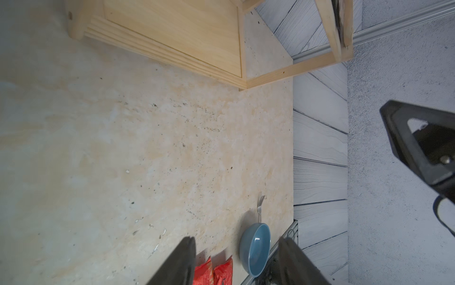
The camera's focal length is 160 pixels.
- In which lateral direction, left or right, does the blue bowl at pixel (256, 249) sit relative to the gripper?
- Right
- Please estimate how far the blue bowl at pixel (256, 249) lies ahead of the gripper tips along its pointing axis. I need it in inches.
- 8.3 inches
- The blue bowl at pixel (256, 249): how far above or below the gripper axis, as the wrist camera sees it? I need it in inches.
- 12.8 inches down
